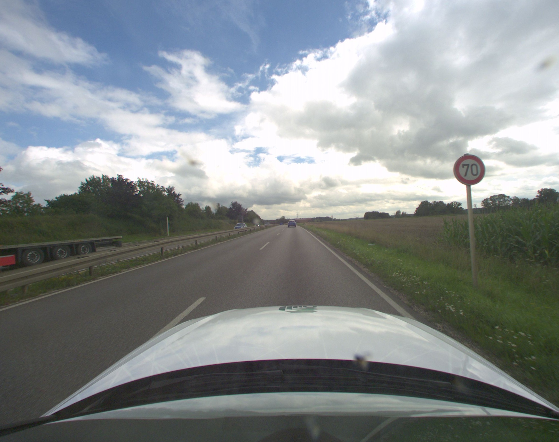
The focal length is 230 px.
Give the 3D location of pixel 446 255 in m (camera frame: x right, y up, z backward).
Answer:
(6.28, -1.29, -8.38)

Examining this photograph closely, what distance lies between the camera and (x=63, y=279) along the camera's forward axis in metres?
6.82

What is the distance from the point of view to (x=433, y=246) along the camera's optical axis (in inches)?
373

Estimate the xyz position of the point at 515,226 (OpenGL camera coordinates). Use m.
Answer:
(8.05, -0.20, -7.42)

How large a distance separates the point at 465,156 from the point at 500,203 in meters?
8.18

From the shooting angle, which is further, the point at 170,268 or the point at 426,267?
the point at 170,268

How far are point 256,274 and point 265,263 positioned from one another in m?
1.41

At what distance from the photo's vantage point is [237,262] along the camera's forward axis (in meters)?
8.79

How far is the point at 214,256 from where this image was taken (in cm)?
1064

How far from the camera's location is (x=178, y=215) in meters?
56.8

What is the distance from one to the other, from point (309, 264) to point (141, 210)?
39.9m

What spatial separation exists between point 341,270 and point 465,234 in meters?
7.42

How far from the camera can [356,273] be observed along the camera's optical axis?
6405mm

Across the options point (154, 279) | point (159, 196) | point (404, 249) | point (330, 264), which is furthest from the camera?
point (159, 196)

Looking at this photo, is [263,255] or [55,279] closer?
[55,279]

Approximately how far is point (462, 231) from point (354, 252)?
5296 mm

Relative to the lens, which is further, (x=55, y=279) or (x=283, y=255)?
(x=283, y=255)

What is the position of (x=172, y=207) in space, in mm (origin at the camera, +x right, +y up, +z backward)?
(-21711, 2703, -49044)

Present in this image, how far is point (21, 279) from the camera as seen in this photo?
18.9ft

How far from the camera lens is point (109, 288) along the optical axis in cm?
601

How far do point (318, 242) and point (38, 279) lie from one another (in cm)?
1240

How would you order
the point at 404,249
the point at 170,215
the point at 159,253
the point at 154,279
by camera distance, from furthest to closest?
the point at 170,215 → the point at 159,253 → the point at 404,249 → the point at 154,279

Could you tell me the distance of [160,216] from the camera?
4246 centimetres
